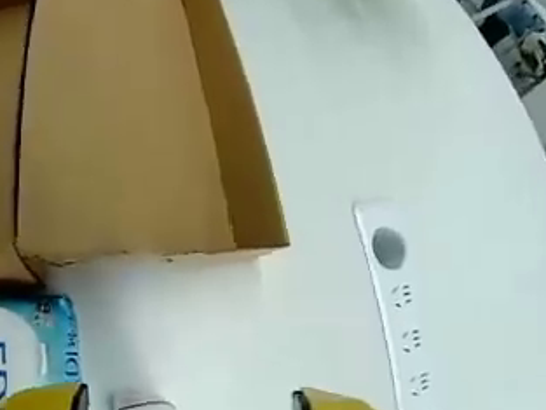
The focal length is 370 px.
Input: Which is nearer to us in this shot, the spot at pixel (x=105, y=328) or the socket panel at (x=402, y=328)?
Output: The spot at pixel (x=105, y=328).
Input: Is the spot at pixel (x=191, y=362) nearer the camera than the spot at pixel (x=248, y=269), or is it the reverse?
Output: The spot at pixel (x=191, y=362).
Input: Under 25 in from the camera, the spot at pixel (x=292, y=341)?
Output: Yes.
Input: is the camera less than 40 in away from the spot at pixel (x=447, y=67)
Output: Yes.
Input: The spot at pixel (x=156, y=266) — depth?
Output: 9.4 in.
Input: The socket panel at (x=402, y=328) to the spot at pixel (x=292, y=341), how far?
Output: 4.5 in.
